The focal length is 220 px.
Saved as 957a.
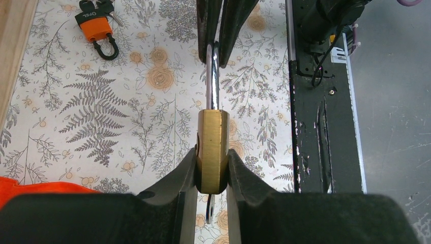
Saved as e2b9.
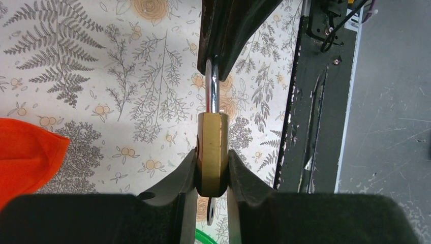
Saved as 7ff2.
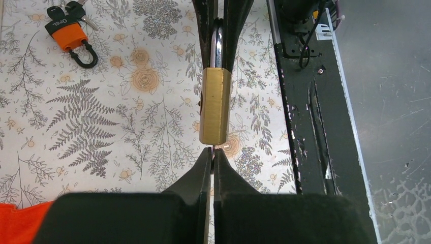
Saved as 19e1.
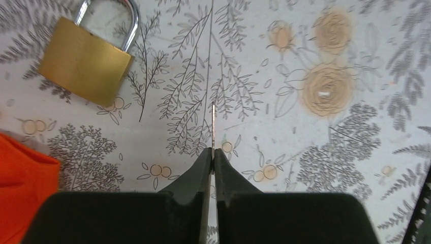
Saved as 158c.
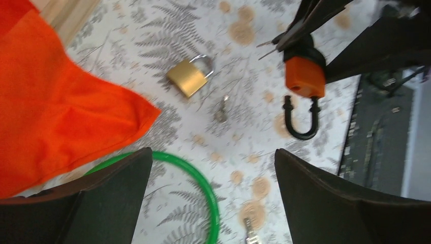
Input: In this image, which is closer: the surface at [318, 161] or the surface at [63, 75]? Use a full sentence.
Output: From the camera's viewpoint, the closer of the surface at [318, 161] and the surface at [63, 75] is the surface at [63, 75].
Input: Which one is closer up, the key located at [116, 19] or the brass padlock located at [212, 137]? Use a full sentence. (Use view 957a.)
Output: Of the key located at [116, 19] and the brass padlock located at [212, 137], nearest the camera position is the brass padlock.
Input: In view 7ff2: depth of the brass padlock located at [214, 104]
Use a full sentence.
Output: The camera's distance to the brass padlock located at [214, 104] comes out to 11.1 centimetres.
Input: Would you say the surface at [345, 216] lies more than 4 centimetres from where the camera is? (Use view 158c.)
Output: yep
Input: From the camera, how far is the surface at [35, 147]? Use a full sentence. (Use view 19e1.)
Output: The camera sees the surface at [35, 147] at a depth of 16.1 centimetres.
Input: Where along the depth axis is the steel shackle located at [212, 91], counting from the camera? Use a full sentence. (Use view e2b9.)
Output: The camera is separated from the steel shackle located at [212, 91] by 11.5 centimetres.
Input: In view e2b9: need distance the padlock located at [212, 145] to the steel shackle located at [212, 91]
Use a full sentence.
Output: The segment joining the padlock located at [212, 145] and the steel shackle located at [212, 91] has a length of 2.9 centimetres.
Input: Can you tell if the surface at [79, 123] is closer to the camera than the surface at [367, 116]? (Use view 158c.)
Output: yep
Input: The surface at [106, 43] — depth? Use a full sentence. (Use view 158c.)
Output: Looking through the camera, the surface at [106, 43] is about 31.5 centimetres away.
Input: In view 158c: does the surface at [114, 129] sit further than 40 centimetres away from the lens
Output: nope
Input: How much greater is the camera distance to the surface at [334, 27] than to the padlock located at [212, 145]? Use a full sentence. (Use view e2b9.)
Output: Along the optical axis, the surface at [334, 27] lies beyond the padlock located at [212, 145] by 26.1 centimetres.
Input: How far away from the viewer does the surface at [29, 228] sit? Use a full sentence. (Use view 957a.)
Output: In camera coordinates, the surface at [29, 228] has a depth of 3.1 centimetres.
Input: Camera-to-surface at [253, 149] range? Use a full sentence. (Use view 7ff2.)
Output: Seen from the camera, the surface at [253, 149] lies at a depth of 36.3 centimetres.
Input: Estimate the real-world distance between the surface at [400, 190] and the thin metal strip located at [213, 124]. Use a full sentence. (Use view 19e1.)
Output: Going straight from the surface at [400, 190] to the thin metal strip located at [213, 124] covers 17.6 centimetres.
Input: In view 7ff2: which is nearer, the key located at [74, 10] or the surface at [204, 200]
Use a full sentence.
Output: Between the key located at [74, 10] and the surface at [204, 200], the one that comes first in depth is the surface at [204, 200].
